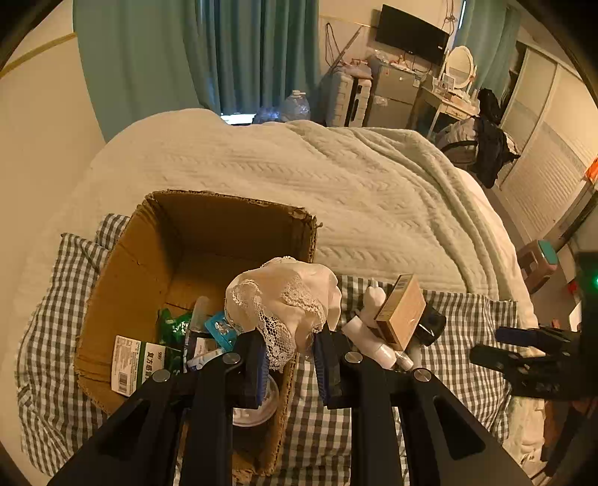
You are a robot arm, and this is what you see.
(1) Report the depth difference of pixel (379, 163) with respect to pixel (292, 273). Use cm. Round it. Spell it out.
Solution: Forty-three centimetres
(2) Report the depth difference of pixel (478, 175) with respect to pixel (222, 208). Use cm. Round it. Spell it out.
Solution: One hundred centimetres
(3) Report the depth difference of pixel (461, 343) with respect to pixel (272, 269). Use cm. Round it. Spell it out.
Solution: Twenty-one centimetres
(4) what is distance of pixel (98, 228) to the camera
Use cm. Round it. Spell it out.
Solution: Thirty-two centimetres
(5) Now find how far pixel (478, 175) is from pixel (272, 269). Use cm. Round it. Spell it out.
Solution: One hundred ninety-eight centimetres
